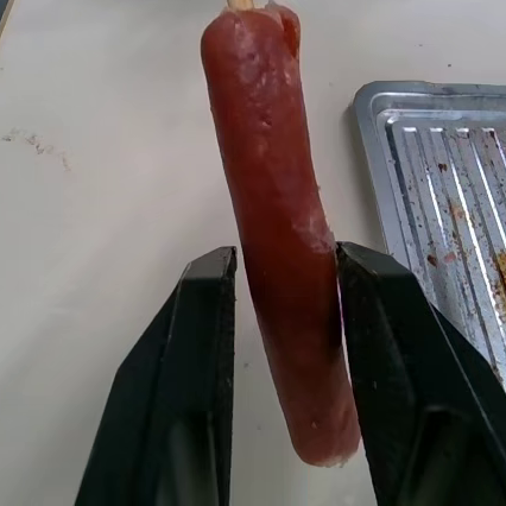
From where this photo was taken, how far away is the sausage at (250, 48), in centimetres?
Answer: About 8 centimetres
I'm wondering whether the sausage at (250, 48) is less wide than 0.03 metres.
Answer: Yes
